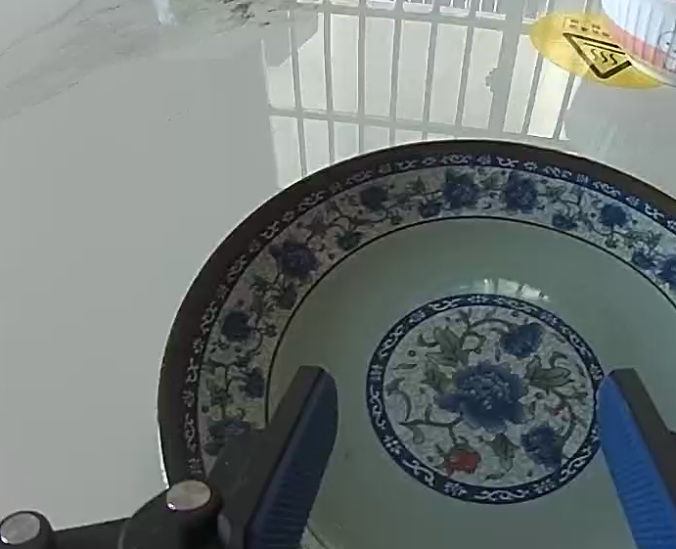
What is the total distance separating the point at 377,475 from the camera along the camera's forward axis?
0.550 feet

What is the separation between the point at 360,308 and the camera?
0.648ft

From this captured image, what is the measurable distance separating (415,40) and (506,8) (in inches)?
3.33

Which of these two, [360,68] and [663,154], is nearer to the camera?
[663,154]

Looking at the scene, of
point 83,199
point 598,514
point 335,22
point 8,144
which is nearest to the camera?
point 598,514

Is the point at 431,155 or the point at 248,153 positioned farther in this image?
the point at 248,153

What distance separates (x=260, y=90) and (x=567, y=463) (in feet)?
0.775

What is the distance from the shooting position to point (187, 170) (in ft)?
0.873

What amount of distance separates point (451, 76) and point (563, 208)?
0.135 metres

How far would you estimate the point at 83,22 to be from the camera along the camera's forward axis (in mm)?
380

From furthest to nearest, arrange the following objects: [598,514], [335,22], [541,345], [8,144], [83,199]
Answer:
1. [335,22]
2. [8,144]
3. [83,199]
4. [541,345]
5. [598,514]

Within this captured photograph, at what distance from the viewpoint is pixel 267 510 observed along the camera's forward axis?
8.3 centimetres

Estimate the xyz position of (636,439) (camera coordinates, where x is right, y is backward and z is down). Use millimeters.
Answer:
(49, -90, 29)

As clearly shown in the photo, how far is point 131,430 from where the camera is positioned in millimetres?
185

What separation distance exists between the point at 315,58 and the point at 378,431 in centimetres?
22.6

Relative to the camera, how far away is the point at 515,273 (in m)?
0.204

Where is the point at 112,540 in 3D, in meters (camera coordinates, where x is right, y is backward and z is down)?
(-0.037, -0.082, 0.041)

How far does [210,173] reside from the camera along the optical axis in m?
0.263

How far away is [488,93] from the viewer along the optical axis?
0.297m

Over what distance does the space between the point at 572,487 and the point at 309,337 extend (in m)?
0.093

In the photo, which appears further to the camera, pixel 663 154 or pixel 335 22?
pixel 335 22

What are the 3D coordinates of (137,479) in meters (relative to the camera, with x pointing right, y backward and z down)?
(-0.065, -0.174, 0.064)
